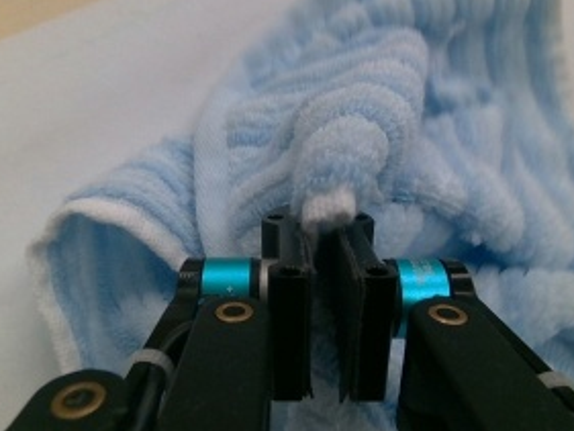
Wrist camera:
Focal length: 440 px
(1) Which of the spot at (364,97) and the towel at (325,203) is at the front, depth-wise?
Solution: The towel at (325,203).
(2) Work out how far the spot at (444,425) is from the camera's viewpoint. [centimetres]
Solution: 6.5 cm.
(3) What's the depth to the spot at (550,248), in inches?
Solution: 6.5 in.
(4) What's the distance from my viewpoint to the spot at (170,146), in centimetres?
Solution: 16.8 cm.
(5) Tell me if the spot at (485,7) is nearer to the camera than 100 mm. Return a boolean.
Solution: False
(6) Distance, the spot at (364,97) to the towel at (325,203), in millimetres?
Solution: 48 mm.
